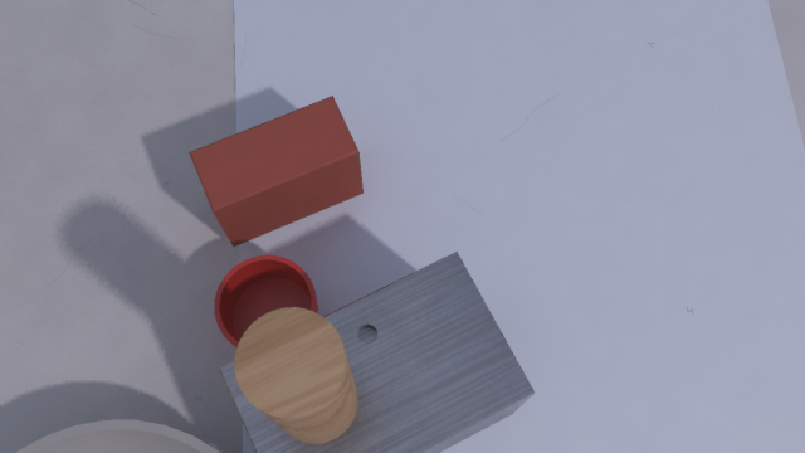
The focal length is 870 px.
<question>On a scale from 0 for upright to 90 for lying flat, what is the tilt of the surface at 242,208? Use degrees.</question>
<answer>0 degrees</answer>
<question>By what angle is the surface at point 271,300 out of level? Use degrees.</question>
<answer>0 degrees</answer>
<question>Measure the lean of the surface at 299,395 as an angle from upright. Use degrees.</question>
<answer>90 degrees</answer>
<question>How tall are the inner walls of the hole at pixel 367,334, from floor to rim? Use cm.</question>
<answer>0.5 cm</answer>
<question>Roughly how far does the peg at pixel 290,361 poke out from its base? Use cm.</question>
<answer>6.6 cm</answer>
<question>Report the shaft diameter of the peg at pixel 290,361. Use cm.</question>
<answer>2.4 cm</answer>
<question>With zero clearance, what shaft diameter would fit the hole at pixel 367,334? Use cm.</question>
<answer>0.6 cm</answer>
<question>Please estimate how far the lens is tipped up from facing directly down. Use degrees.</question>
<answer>19 degrees</answer>
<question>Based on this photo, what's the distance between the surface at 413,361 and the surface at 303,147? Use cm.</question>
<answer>8.5 cm</answer>
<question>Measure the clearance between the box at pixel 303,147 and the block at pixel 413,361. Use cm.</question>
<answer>4.9 cm</answer>
